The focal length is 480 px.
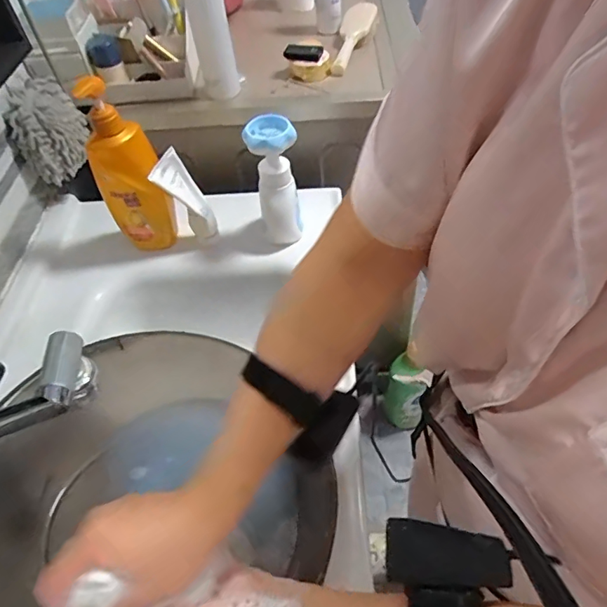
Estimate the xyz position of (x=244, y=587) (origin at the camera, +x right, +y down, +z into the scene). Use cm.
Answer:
(-3.8, 18.5, 31.4)

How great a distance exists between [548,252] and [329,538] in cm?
37.5

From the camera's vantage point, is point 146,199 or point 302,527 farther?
point 146,199

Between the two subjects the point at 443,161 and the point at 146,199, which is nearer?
the point at 443,161

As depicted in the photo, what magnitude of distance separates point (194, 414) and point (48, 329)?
0.807ft

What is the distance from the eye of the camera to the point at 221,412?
26.17 inches

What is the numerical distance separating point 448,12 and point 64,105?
745 millimetres

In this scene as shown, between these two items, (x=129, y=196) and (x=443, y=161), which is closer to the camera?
(x=443, y=161)

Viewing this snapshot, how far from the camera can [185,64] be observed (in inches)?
33.42

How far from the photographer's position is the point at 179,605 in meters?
0.317

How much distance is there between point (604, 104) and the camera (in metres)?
0.170

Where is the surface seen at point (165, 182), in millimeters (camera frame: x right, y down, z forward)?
(-200, -176, 712)

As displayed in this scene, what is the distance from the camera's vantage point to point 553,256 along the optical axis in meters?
0.215

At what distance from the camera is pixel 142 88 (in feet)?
2.763

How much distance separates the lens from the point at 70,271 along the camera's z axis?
78.3cm

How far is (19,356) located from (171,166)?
335 millimetres

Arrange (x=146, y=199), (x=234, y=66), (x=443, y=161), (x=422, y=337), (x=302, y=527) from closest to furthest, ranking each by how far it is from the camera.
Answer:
(x=443, y=161)
(x=422, y=337)
(x=302, y=527)
(x=146, y=199)
(x=234, y=66)

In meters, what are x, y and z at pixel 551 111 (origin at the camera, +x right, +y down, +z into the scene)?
(0.106, -0.082, 0.206)

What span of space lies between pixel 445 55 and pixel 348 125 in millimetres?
659

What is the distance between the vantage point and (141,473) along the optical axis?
608mm

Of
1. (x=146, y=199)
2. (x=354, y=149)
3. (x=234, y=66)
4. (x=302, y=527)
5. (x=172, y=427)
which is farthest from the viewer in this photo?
(x=354, y=149)

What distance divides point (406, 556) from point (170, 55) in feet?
2.856

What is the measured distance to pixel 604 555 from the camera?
0.204m
